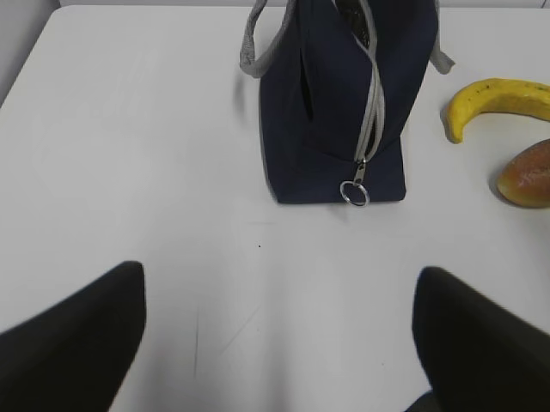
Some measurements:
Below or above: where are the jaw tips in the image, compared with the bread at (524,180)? Below
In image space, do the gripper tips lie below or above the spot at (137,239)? Below
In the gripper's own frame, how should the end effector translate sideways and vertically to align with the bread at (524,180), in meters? 0.243 meters right, then 0.068 meters down
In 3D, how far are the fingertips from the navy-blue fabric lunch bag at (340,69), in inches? 9.6 inches
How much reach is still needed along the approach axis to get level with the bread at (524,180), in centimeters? 29.9 centimeters
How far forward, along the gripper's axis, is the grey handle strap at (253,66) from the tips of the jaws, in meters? 0.361 meters
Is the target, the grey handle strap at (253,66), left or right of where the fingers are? Left
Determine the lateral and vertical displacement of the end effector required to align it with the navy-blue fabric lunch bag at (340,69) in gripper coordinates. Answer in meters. 0.046 meters right, then 0.044 meters up
